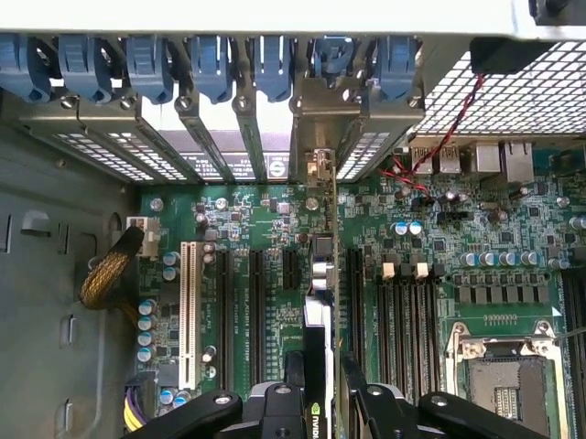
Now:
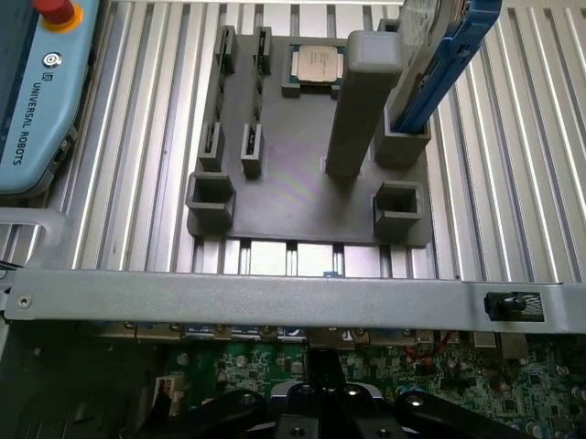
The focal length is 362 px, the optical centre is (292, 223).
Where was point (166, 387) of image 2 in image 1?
[138, 225]
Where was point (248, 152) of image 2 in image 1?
out of view
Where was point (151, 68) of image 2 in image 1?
out of view
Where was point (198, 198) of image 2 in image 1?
hidden
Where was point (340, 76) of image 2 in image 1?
out of view
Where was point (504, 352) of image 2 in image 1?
[508, 175]
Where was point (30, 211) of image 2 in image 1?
out of view
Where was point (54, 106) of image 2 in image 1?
out of view
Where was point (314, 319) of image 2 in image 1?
[301, 22]
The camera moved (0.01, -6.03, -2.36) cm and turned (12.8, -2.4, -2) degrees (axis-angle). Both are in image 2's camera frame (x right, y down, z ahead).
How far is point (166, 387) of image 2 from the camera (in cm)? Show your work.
In image 1: (138, 225)
Lens distortion: small
Without the rotation = (138, 225) rotated by (-12.8, 2.4, 2) degrees = (151, 301)
Parallax in y = 301 − 387 = -86 px
Pixels from centre = 301 − 223 = 78 px
Depth = (focal length × move down − pixels from centre × move ahead) / parallax = (362 × (-6.03) − 78 × (-2.36)) / (-86) = (-2182.86 − (-184.08)) / (-86) = -1998.78 / (-86) = 23.2 cm
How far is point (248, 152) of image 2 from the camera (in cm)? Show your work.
In image 1: out of view, so can't triangulate
Depth by eye ≈ 30.6 cm
